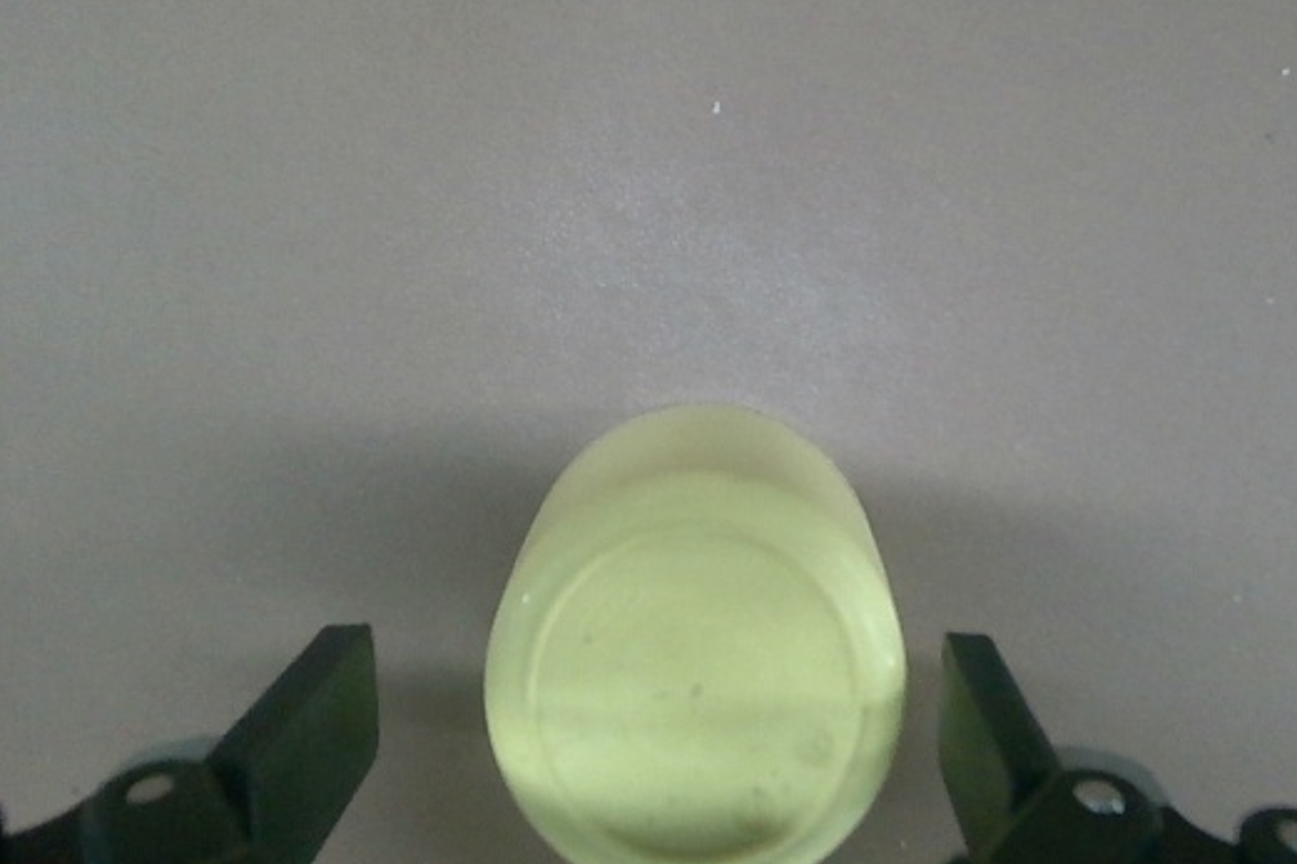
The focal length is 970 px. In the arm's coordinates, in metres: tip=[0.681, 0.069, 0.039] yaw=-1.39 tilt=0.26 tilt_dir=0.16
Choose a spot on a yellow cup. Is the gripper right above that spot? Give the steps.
Yellow cup: at (700, 663)
Spot straight below the gripper: (667, 658)
Gap right in the image ≈ 0.006 m
Gap up in the image ≈ 0.007 m
Image right, in the arm's axes = (cos(yaw), sin(yaw)) = (cos(-1.39), sin(-1.39)) = (0.180, -0.984)
Image up, in the arm's axes = (-sin(yaw), cos(yaw)) = (0.984, 0.180)
Move = gap right × image right + gap up × image up = 0.006 × (0.180, -0.984) + 0.007 × (0.984, 0.180) = (0.008, -0.005) m
Target = tip + move = (0.681, 0.069) + (0.008, -0.005) = (0.689, 0.064) m
Distance to move = √(0.008² + (-0.005)²) = 0.009 m
Lined up (within 0.02 m)? 0.009 < 0.02, so yes
